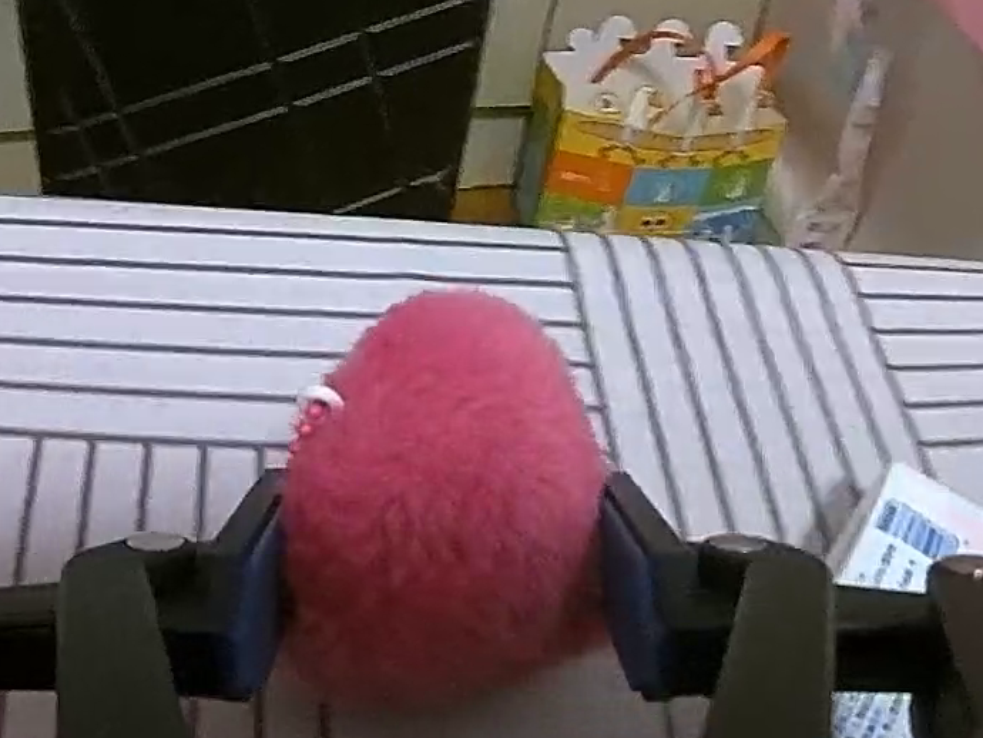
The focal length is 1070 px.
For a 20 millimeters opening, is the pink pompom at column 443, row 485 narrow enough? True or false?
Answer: False
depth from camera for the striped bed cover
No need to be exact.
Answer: 187 millimeters
